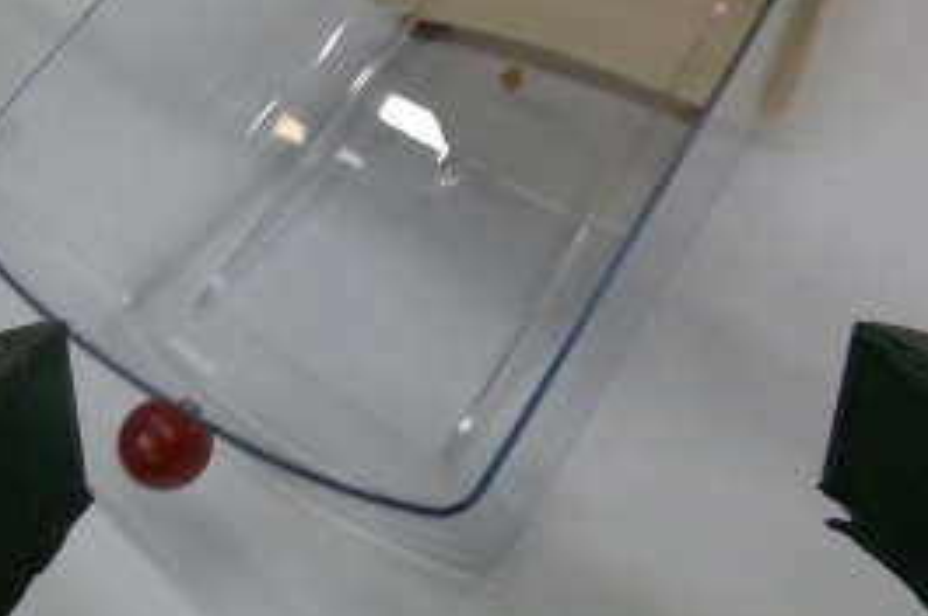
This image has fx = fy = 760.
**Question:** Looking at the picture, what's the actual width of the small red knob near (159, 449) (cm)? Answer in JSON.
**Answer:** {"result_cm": 1.7}

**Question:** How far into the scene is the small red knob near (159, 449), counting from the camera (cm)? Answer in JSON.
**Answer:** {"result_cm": 14.0}

